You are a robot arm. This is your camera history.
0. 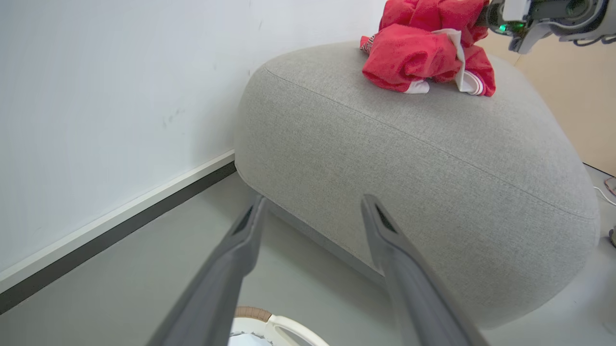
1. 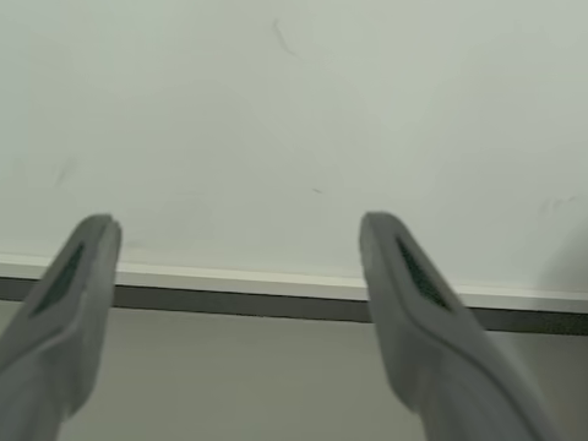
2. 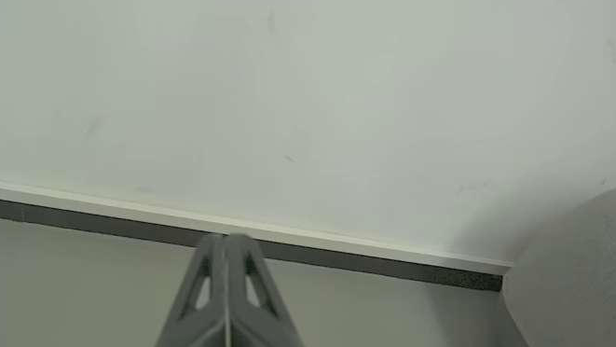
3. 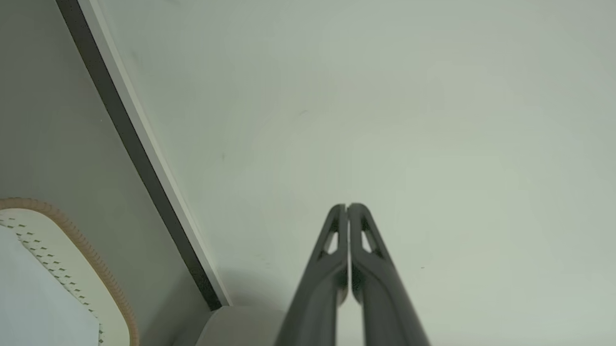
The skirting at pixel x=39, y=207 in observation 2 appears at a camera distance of 63.3 centimetres.
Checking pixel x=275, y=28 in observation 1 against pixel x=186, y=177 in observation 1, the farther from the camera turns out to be pixel x=186, y=177 in observation 1.
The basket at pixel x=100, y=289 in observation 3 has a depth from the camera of 41.8 centimetres.
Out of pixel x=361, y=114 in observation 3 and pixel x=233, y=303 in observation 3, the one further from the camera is pixel x=233, y=303 in observation 3.
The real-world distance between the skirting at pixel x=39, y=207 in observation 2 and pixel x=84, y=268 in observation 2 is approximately 12.3 centimetres.
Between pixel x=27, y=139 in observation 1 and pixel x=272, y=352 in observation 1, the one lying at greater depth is pixel x=272, y=352 in observation 1.
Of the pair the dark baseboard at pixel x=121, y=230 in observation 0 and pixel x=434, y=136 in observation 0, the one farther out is the dark baseboard at pixel x=121, y=230 in observation 0.
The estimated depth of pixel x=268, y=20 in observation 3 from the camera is 49.8 centimetres.
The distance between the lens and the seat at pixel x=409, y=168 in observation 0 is 29.3 centimetres.
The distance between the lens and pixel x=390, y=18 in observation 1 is 56.4 centimetres.
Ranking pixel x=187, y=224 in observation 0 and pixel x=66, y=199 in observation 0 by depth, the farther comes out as pixel x=187, y=224 in observation 0.
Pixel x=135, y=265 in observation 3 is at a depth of 65.5 centimetres.
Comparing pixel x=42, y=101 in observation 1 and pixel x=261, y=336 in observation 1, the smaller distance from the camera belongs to pixel x=42, y=101 in observation 1.
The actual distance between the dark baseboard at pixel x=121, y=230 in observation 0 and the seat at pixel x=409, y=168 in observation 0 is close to 51.4 centimetres.
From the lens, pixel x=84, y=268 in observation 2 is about 61.7 centimetres away.
